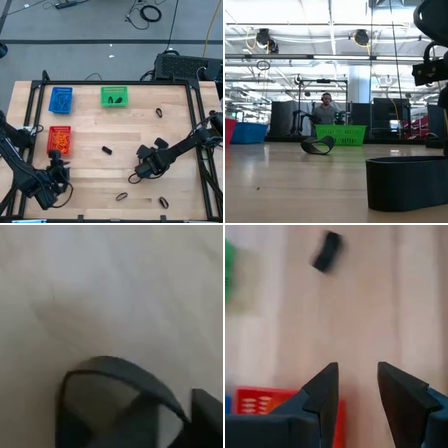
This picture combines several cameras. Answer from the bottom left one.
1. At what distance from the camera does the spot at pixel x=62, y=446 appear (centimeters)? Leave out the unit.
11.1
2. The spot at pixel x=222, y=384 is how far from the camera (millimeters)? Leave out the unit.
123
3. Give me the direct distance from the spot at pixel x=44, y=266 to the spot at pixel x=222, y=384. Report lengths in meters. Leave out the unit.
0.083
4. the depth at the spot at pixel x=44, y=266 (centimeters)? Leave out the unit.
11.2
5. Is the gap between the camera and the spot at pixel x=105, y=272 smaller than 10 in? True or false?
True
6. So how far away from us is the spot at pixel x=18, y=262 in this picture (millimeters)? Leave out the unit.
110
